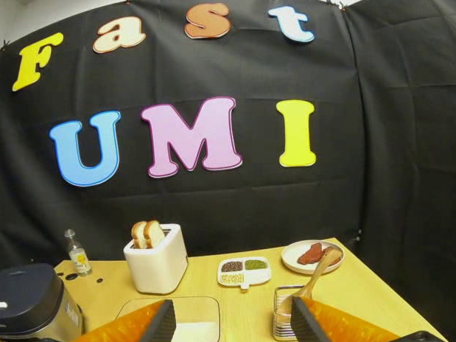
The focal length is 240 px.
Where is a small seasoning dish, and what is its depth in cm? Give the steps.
Position in the image: (243, 272)
Edges: (216, 274), (270, 274)
Size in pixels = 270 − 216 = 54 px
True size ≈ 16.3 cm
Distance from the camera = focal length × true size / size in pixels = 240 × 16.3 / 54 = 72.4 cm
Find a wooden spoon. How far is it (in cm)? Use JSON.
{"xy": [331, 253], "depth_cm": 42.0}
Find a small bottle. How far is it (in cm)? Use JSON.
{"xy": [76, 250], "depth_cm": 66.5}
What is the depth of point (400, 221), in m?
0.84
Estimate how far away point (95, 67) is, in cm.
68.7
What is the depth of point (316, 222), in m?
1.03
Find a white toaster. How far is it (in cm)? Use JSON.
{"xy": [158, 264], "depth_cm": 58.5}
